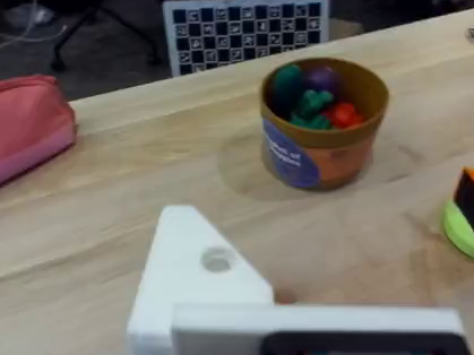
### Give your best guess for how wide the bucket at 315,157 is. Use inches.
4.7 in

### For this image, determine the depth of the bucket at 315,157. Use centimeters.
42.8 cm

